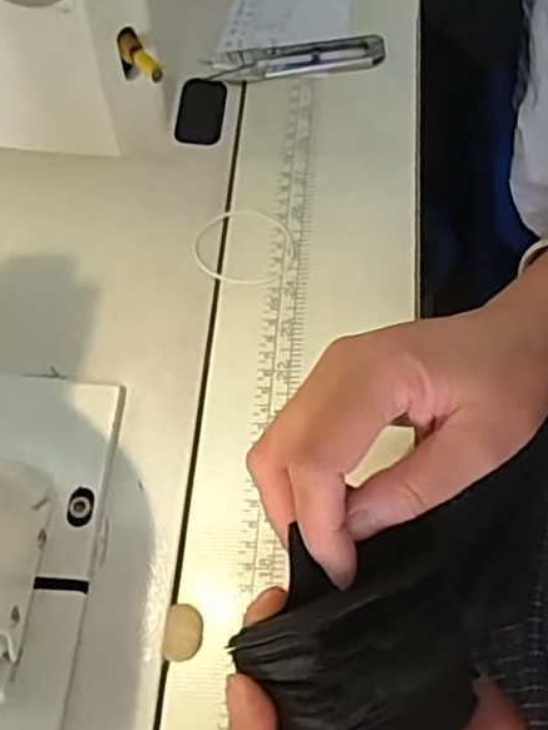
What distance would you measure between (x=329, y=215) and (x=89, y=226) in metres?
0.14

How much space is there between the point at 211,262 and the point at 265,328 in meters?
0.05

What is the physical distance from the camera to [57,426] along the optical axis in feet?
1.32

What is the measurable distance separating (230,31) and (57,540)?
342 millimetres

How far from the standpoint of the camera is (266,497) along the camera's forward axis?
278mm

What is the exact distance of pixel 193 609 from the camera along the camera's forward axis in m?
0.37

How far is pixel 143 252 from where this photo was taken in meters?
0.46

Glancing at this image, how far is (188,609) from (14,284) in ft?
0.66

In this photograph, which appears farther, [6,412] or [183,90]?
[183,90]

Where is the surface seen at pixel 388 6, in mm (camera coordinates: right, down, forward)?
(75, -236, 507)

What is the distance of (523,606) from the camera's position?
1.389 ft

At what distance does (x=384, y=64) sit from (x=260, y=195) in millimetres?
121

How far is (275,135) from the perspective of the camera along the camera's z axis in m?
0.49

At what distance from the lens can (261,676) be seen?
0.28m

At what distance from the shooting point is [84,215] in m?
0.47

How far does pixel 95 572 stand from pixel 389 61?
13.51 inches

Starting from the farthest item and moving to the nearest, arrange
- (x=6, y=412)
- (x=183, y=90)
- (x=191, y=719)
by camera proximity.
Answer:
(x=183, y=90)
(x=6, y=412)
(x=191, y=719)

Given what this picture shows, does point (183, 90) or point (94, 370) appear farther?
point (183, 90)

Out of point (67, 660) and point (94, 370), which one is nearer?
point (67, 660)

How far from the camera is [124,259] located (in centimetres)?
45.5

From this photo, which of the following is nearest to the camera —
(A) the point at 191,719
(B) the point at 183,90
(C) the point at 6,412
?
(A) the point at 191,719

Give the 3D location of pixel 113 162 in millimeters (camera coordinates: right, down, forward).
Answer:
(-95, -123, 483)

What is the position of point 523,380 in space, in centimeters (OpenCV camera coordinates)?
(8.9, 0.5, 27.5)
